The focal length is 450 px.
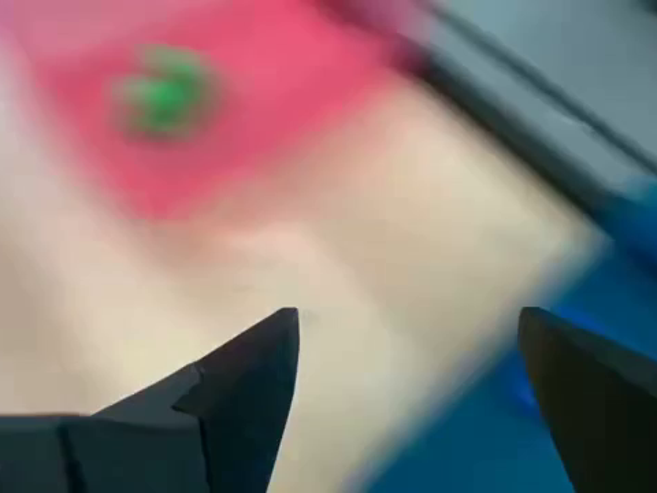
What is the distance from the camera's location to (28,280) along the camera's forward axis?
26.6 centimetres

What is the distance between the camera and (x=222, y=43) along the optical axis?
363 millimetres

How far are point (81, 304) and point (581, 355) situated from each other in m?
0.259

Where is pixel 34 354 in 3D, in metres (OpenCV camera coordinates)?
(-0.155, 0.057, 0.247)

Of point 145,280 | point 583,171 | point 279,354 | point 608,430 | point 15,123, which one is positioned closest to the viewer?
point 608,430

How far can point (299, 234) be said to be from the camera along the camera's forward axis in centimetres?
28.3

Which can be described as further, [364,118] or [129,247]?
[364,118]

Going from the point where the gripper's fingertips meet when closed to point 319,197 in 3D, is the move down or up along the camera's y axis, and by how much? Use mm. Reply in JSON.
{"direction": "up", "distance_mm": 51}

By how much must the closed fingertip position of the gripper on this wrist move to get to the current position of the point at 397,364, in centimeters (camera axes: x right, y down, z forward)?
(1.9, 4.7, 13.8)

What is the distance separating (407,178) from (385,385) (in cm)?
14.0

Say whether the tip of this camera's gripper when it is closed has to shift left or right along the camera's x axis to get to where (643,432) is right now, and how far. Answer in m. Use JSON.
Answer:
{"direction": "right", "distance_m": 0.027}

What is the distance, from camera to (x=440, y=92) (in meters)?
0.344

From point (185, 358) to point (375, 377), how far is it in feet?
0.340

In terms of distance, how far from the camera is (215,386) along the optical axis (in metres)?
0.068

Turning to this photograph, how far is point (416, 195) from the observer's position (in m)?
0.299

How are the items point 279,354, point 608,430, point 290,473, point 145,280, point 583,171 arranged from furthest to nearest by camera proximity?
point 583,171 > point 145,280 > point 290,473 > point 279,354 > point 608,430

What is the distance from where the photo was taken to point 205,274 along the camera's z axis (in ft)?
0.884

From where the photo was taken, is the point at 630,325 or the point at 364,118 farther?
the point at 364,118

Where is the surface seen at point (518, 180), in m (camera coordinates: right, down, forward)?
(0.135, -0.047, 0.305)

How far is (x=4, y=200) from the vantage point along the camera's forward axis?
0.291 metres

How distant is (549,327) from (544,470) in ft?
0.582

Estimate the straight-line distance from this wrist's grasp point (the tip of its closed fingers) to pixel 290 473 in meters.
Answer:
0.150

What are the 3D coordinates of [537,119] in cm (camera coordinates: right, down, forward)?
(15.5, -9.4, 31.8)

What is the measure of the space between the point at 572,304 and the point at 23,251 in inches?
13.02

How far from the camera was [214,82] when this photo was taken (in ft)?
1.122

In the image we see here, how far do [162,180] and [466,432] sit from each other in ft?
0.790
